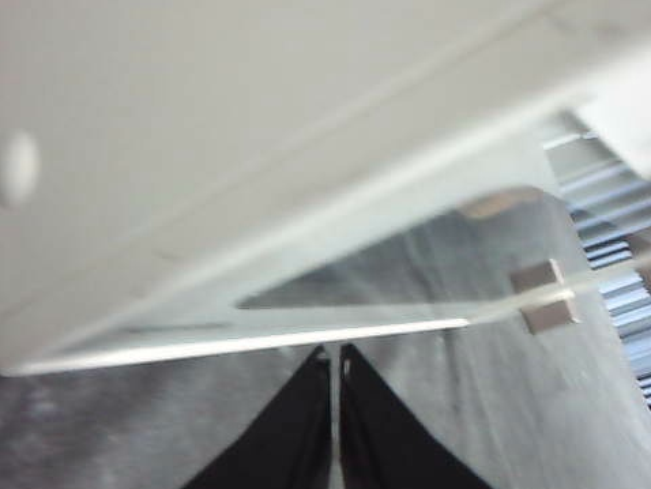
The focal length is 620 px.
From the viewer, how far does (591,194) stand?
0.512 feet

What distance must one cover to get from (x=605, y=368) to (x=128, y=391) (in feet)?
2.383

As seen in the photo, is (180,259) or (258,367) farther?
(258,367)

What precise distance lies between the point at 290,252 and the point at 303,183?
0.086ft

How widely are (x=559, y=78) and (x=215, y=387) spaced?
207mm

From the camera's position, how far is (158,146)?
0.418 ft

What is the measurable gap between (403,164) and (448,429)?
0.338 m

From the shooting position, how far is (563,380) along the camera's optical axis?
636mm

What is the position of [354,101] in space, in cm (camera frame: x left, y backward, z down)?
(-0.5, -10.0, -2.3)

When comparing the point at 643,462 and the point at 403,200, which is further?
the point at 643,462

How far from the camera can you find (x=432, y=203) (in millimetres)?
126

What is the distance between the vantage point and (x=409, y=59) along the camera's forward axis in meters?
0.095

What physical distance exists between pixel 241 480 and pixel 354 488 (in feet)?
0.078

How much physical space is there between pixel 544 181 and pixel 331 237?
48 mm

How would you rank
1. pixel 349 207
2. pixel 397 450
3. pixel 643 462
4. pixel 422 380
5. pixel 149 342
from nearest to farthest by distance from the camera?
pixel 397 450 → pixel 349 207 → pixel 149 342 → pixel 422 380 → pixel 643 462

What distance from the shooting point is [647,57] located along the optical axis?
0.276ft

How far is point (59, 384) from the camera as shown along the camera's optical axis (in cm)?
20.6

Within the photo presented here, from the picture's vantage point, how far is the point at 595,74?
3.38 inches

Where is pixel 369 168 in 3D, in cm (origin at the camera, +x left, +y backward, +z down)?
(-0.7, -10.1, -1.3)

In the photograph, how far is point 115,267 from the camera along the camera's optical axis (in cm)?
13.4

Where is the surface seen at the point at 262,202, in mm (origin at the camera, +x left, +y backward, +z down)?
(11, -111, -8)

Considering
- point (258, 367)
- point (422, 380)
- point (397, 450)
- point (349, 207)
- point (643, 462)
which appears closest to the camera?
point (397, 450)

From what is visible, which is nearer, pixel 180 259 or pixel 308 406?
pixel 308 406
